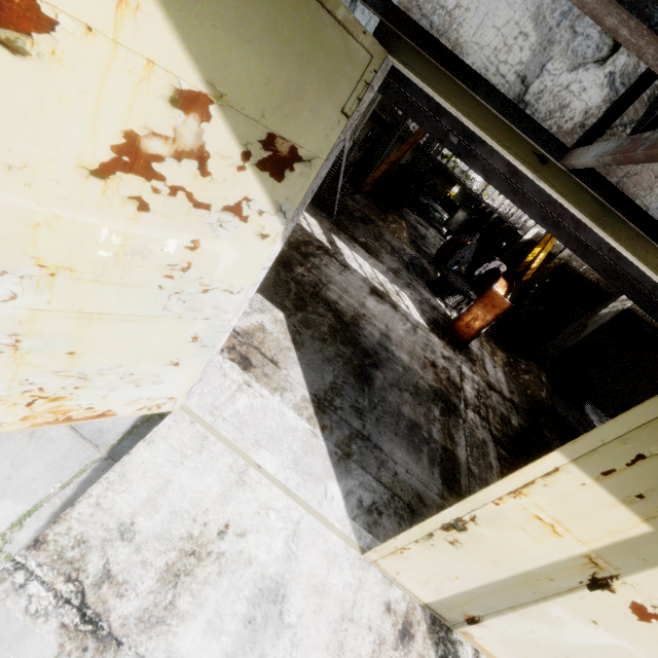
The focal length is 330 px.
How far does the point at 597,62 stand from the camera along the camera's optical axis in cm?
171

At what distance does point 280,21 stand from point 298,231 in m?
8.57

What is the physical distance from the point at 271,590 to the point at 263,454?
1.35 meters

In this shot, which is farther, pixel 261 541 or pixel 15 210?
pixel 261 541

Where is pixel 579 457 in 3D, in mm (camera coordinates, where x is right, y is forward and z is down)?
(1962, 2578, 1003)

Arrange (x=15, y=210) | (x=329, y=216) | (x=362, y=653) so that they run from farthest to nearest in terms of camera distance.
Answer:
(x=329, y=216) > (x=362, y=653) > (x=15, y=210)

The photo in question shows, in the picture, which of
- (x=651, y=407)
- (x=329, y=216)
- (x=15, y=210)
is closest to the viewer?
(x=15, y=210)

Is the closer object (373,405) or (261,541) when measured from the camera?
(261,541)

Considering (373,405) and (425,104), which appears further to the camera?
(373,405)

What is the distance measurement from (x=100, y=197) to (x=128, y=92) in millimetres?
571

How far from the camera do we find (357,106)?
209 cm

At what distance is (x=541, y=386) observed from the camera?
11.9 m

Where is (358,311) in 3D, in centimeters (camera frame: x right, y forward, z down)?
(76, 855, -47)

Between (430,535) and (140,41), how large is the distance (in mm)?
4358

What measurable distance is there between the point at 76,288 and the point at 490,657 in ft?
18.9

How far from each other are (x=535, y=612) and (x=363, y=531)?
1.90 meters

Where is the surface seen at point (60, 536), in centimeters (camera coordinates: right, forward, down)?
(-231, 283, 178)

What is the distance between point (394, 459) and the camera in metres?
5.43

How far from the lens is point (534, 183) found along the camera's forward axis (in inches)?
92.3

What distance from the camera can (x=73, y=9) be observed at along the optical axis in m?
1.27

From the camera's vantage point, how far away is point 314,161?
7.36ft

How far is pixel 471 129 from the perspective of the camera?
7.27 ft

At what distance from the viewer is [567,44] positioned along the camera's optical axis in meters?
1.72
